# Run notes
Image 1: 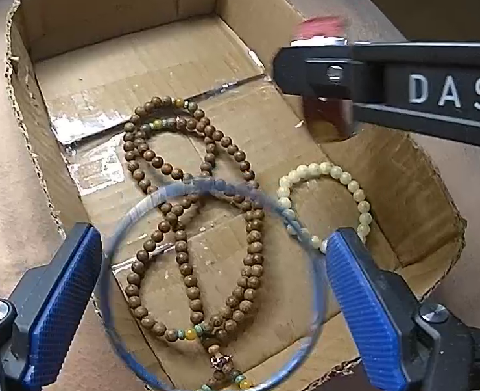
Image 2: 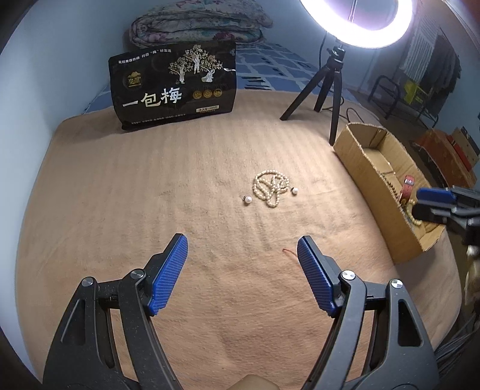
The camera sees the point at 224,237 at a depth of 21.2 centimetres.
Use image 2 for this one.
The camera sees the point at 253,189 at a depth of 25.6 centimetres.
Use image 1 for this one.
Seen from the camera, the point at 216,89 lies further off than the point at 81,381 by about 8.7 centimetres.
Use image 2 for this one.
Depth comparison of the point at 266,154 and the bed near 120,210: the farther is the point at 266,154.
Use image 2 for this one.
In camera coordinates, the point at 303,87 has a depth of 53.5 centimetres.
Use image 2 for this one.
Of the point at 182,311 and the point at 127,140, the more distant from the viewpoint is the point at 127,140.
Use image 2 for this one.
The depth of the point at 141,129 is 31.0 centimetres.
